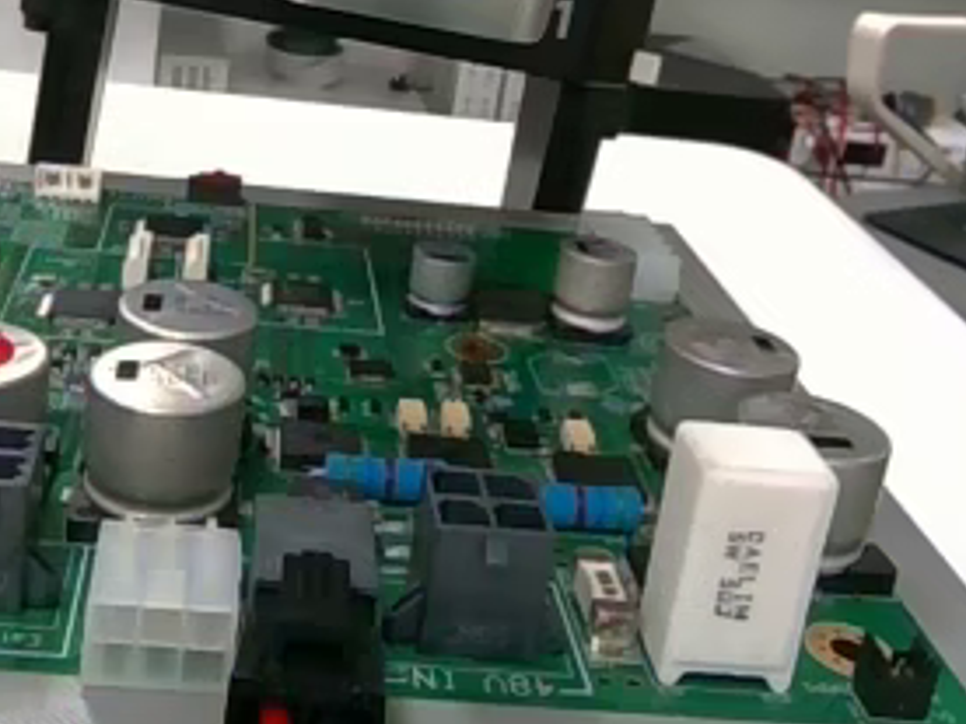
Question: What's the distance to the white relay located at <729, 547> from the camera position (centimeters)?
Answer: It's 13.4 centimeters away.

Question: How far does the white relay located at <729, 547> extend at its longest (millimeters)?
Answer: Somewhere around 25 millimeters.

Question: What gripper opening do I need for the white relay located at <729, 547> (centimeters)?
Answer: It measures about 1.6 centimeters.

